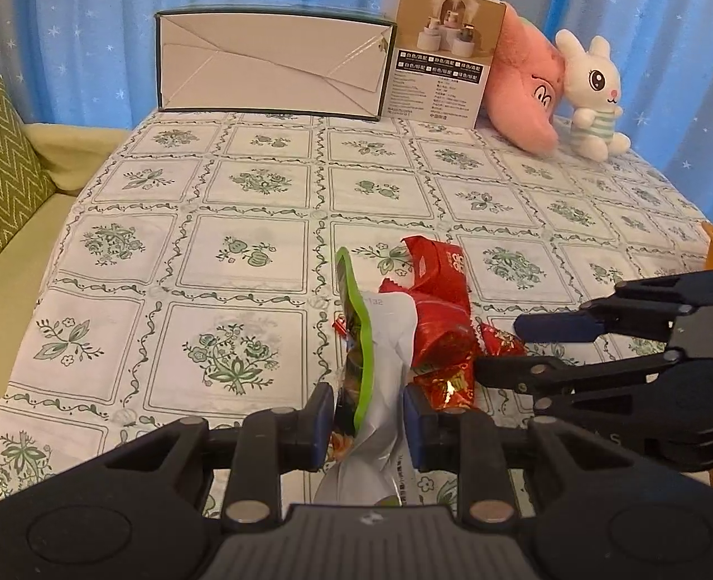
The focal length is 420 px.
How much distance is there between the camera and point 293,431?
0.10 metres

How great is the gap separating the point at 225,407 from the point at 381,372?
96 millimetres

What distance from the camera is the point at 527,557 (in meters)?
0.05

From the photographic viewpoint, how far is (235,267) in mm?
268

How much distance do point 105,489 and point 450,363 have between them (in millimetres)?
180

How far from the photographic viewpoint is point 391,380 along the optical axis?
14.5 centimetres

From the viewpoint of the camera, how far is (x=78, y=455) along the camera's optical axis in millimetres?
159

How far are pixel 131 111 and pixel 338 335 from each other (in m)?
0.96

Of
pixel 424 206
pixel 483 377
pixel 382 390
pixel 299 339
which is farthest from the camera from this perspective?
pixel 424 206

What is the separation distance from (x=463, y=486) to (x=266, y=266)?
0.742 feet

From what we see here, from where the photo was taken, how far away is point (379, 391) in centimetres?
14.0

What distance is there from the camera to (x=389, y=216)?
1.087 ft

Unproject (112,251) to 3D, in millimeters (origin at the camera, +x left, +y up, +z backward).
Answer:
(173, 27, -260)

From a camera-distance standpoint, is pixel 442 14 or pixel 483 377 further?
pixel 442 14

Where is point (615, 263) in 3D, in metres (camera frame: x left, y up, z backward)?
(-0.243, 0.025, -0.338)

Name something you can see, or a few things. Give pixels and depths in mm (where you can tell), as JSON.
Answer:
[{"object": "silver-and-green snack bag", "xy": [375, 362]}, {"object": "worktop", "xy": [247, 206], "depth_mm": 312}]

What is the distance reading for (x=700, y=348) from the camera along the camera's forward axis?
0.13m

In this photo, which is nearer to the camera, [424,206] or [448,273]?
[448,273]
